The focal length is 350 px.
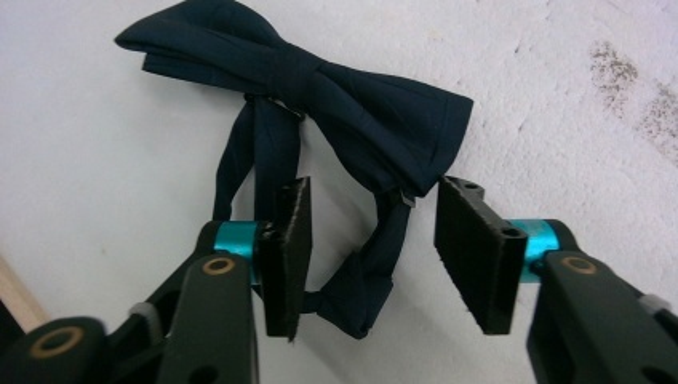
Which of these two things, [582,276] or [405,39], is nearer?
[582,276]

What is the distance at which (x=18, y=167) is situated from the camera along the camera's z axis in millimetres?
139

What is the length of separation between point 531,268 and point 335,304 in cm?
5.4

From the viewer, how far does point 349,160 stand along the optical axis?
4.18 inches

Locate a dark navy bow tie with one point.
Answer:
(320,88)

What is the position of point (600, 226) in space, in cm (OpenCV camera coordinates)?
(9.3, 1.2, 12.1)

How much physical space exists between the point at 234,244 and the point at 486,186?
0.093m

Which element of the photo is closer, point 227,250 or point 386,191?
point 227,250

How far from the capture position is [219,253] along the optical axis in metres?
0.076

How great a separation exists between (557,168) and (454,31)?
0.068 m

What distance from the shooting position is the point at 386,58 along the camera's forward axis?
0.462 ft

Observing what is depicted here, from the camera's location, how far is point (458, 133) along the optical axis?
0.339ft

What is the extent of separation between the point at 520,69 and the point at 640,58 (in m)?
0.046

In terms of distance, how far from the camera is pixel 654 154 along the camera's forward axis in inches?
4.96

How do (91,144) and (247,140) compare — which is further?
(91,144)

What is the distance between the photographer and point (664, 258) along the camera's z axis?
11.8cm

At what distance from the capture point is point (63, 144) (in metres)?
0.141

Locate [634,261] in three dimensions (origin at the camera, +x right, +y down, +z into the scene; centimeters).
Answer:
(10.2, 2.4, 11.8)
